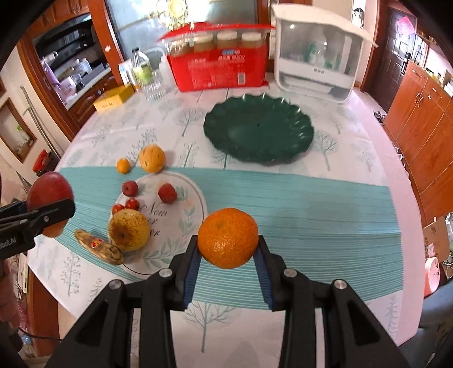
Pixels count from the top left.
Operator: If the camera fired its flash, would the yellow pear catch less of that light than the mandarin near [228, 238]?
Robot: yes
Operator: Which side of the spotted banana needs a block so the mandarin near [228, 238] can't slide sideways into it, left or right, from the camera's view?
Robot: right
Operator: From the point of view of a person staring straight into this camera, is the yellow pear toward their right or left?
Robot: right
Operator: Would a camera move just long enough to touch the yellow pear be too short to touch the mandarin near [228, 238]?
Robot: no
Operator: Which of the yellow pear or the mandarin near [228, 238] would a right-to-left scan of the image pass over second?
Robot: the yellow pear
